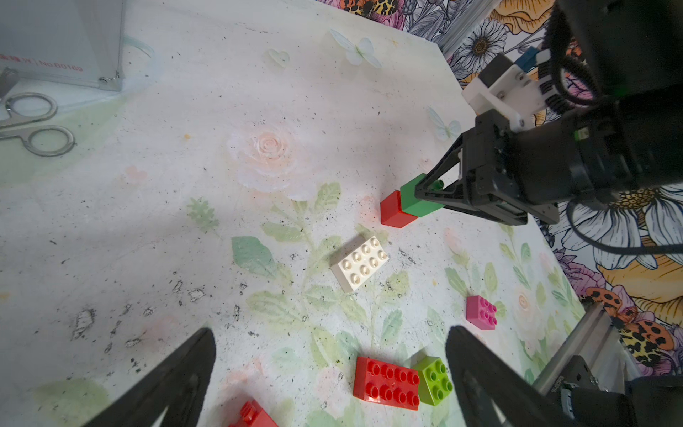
What forward distance along the gripper's axis separates the fingertips from the small pink brick at (482, 317), in cm? Answer: 16.0 centimeters
left or right for the small pink brick at (482, 317) Answer: Right
